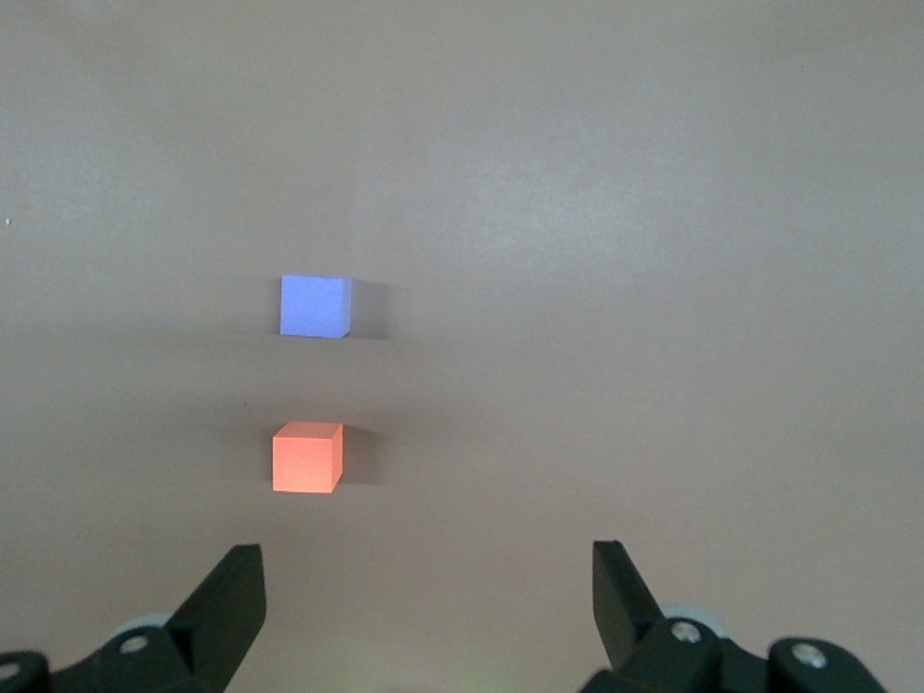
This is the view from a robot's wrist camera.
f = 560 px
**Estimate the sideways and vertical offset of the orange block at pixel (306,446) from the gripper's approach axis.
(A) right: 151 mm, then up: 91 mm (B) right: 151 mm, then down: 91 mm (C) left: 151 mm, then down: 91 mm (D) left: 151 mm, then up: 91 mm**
(C)

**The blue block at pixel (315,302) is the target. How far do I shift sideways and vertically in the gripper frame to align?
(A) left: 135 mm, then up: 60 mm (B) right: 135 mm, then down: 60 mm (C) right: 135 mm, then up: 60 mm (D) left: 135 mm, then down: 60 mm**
(A)

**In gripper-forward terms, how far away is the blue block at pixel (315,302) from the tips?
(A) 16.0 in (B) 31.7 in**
(A)

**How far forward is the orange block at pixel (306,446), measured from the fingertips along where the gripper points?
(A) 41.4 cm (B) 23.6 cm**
(A)

